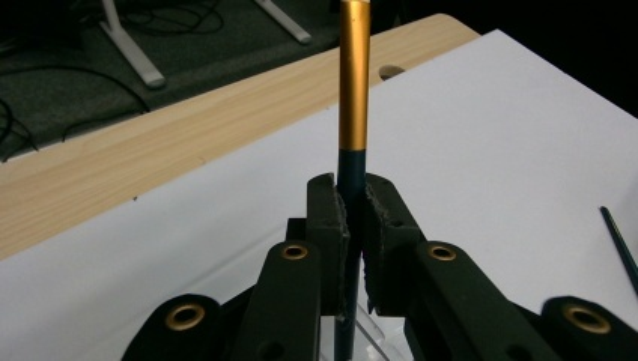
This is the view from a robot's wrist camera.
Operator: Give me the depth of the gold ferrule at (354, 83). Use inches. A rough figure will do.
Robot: The gold ferrule at (354, 83) sits about 3 inches away.
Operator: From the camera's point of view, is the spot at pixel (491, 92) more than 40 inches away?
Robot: no
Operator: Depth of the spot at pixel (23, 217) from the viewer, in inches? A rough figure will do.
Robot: Estimated at 9 inches.
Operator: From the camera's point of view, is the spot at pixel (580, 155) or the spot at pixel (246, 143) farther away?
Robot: Farther: the spot at pixel (580, 155)
